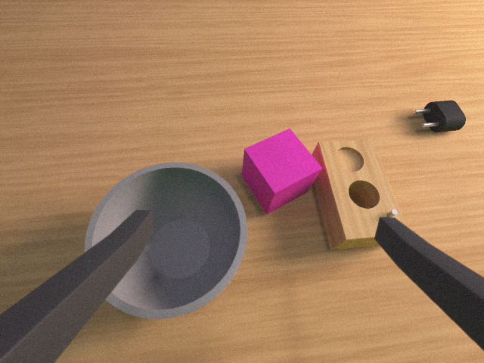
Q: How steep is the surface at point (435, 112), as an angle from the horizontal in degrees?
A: 90 degrees
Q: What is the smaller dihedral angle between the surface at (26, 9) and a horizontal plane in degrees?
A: 0 degrees
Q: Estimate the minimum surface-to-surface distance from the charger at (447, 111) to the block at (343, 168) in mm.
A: 83 millimeters
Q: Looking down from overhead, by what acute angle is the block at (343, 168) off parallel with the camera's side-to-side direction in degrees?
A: 84 degrees
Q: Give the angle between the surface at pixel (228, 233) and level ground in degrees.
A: 61 degrees
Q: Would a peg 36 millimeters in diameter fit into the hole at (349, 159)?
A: no
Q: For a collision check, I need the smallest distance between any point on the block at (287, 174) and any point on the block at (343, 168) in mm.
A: 9 millimeters
